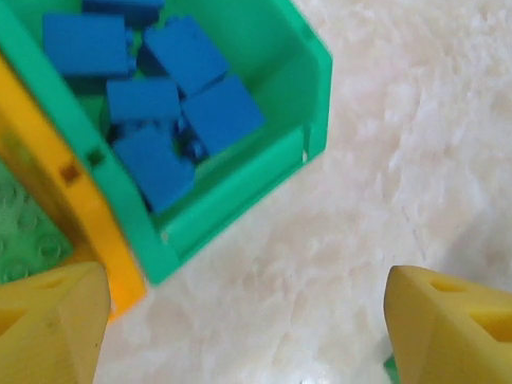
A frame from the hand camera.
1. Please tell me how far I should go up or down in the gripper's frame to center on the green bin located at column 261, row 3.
40 mm up
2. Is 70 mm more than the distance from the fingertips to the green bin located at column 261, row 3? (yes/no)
no
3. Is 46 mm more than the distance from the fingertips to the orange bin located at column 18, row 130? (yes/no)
no
